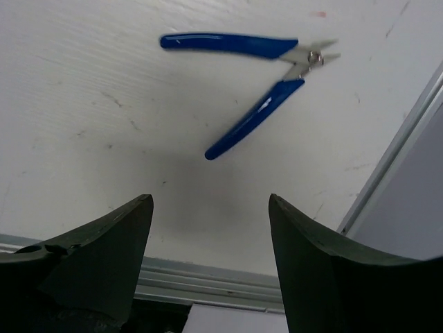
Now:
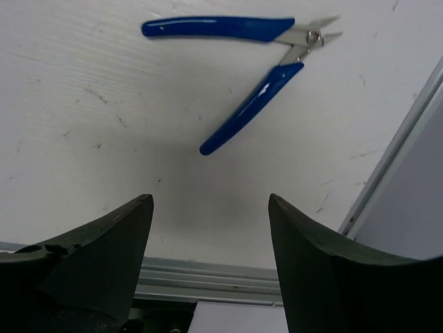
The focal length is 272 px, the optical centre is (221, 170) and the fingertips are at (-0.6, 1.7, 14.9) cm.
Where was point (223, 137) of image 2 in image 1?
[227, 144]
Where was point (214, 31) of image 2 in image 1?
[226, 47]
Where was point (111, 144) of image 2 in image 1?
[121, 145]
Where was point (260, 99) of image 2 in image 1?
[262, 112]
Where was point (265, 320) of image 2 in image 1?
[257, 325]
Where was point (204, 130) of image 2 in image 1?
[209, 137]
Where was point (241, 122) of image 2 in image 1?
[244, 132]
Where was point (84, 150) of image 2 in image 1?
[96, 149]
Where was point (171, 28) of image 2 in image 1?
[186, 42]
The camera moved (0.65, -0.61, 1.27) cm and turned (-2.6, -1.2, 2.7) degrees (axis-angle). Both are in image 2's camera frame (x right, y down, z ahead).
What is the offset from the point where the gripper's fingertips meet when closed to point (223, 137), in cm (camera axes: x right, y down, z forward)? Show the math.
Same point in image 1: (227, 144)
Lens distortion: small
With the camera's turn undone = (227, 144) rotated by (2.6, 1.2, -2.7) degrees = (231, 131)
Disparity in x = 231 - 223 = 8 px, too small to triangulate
Depth: about 19.6 cm
Right of the camera = (x - centre x) * depth / focal length = (223 - 221) * 19.6 / 272 = 0.1 cm
Down from the camera = (y - centre y) * depth / focal length = (137 - 170) * 19.6 / 272 = -2.4 cm
Offset = (right, down, depth) - fingertips = (0.1, -2.4, 19.6) - (-0.6, 1.7, 14.9) = (0.7, -4.1, 4.7) cm
Would closing now pinch that exact spot? no
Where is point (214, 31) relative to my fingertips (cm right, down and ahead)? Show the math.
Same point in image 1: (226, 47)
Lens distortion: small, but the shift is too small to rely on once the turn is undone
Depth: about 16.2 cm
Right of the camera = (x - centre x) * depth / focal length = (214 - 221) * 16.2 / 272 = -0.4 cm
Down from the camera = (y - centre y) * depth / focal length = (31 - 170) * 16.2 / 272 = -8.3 cm
Offset = (right, down, depth) - fingertips = (-0.4, -8.3, 16.2) - (-0.6, 1.7, 14.9) = (0.2, -10.0, 1.3) cm
Would closing now pinch that exact spot? no
